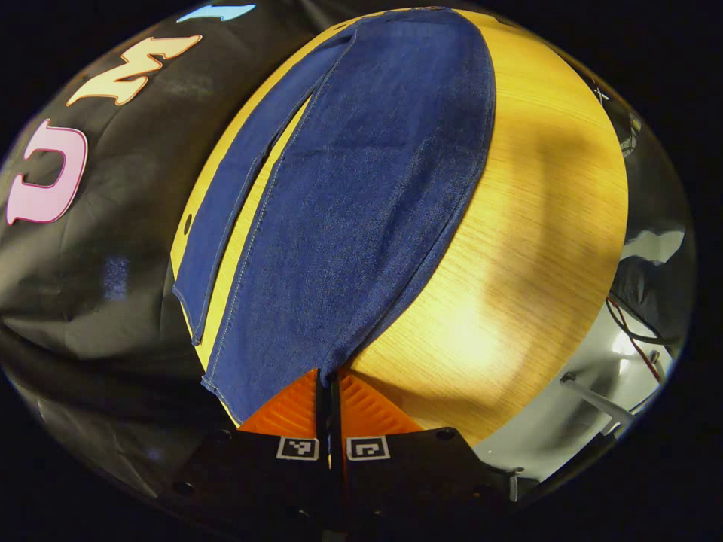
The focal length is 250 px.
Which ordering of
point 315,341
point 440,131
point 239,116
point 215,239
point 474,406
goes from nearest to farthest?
point 474,406 < point 440,131 < point 315,341 < point 215,239 < point 239,116

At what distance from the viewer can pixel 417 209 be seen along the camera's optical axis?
0.124 metres

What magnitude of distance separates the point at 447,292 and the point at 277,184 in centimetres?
19.4

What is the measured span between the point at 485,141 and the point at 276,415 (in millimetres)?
188

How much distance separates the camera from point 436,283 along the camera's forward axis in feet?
0.385

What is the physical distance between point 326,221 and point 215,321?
0.837 feet

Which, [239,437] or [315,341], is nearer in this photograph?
[239,437]

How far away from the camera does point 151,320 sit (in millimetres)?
575

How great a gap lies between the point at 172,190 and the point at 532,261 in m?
0.782

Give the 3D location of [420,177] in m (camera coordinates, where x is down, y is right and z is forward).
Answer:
(-0.059, 0.034, 0.123)

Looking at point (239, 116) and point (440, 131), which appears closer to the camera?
point (440, 131)

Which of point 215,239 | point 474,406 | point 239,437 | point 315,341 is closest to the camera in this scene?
point 239,437

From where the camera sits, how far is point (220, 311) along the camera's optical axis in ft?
0.937

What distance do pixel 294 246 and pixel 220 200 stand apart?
0.267m

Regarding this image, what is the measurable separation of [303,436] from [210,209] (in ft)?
1.437

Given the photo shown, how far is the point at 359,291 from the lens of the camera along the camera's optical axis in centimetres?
13.9

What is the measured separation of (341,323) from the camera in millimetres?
142

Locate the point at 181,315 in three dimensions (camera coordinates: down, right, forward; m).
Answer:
(0.181, -0.641, 0.679)

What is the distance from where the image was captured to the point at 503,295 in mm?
96

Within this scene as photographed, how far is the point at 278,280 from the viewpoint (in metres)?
0.186

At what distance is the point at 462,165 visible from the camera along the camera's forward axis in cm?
11.1

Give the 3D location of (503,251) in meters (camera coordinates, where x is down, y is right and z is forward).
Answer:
(-0.010, 0.067, 0.099)
